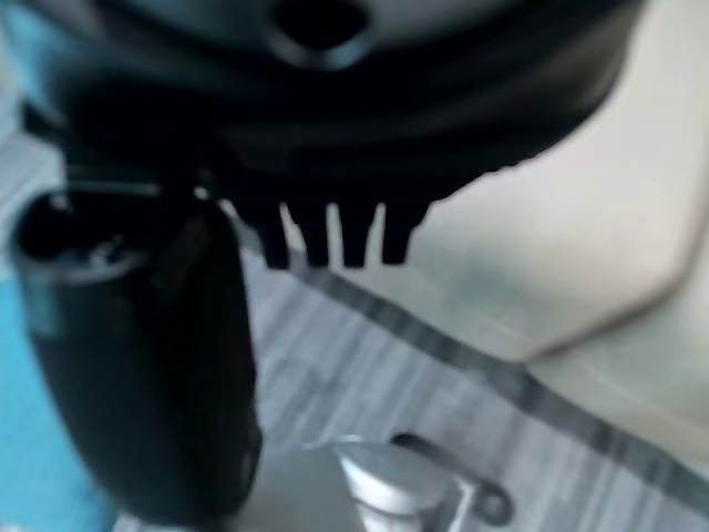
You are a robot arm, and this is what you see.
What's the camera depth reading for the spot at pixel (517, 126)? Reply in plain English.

From where the picture was taken, the spot at pixel (517, 126) is about 0.063 m away.

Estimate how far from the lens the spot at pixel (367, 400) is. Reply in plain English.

The range from the camera to the spot at pixel (367, 400) is 0.570 m.

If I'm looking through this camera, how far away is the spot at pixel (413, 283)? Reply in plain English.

The estimated depth of the spot at pixel (413, 283) from the camera is 0.381 m.

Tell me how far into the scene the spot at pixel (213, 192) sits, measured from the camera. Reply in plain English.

Relative to the camera, the spot at pixel (213, 192) sits at a depth of 0.069 m.

